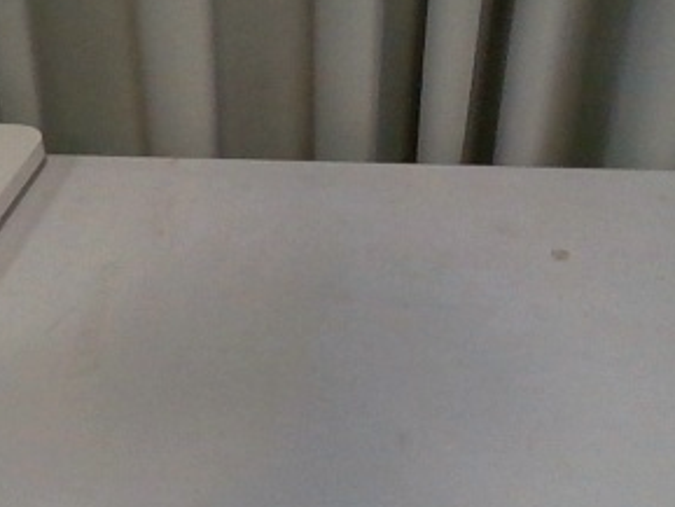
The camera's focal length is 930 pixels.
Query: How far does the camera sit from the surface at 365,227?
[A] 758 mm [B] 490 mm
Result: B
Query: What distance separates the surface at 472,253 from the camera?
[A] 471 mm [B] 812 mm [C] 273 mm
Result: A
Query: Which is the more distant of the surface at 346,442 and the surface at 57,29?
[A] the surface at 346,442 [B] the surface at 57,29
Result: B
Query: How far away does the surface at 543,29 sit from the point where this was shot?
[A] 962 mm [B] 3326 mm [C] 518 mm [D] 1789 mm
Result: C
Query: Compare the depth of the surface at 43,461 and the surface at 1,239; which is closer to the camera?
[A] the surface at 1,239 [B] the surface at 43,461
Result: B
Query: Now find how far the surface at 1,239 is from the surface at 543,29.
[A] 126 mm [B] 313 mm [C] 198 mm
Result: B
